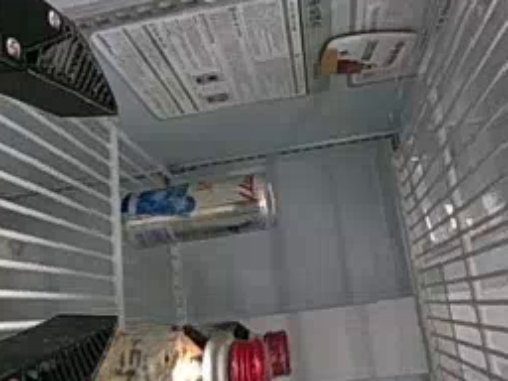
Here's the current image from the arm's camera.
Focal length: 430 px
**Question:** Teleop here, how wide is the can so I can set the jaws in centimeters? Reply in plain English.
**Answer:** Looks like 4.9 centimetres.

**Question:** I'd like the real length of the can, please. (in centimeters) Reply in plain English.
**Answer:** around 13.0 centimetres

